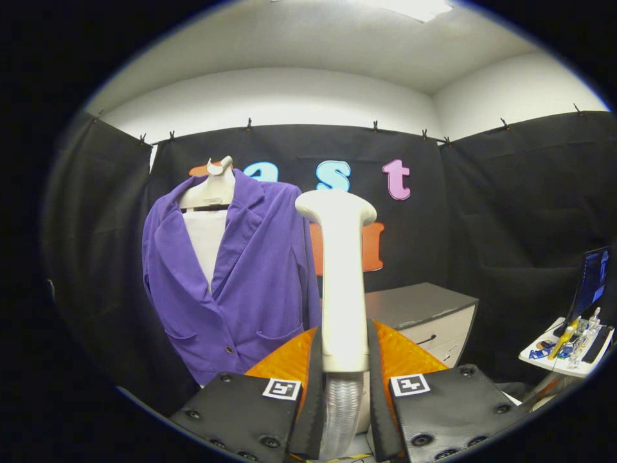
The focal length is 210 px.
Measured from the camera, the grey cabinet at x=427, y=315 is 52 centimetres away.
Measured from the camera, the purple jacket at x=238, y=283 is 46 centimetres away.
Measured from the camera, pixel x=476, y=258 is 108 centimetres away.
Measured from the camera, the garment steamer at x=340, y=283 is 13 centimetres away.
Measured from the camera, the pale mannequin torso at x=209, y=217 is 49 centimetres away.
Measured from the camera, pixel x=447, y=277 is 129 centimetres away.
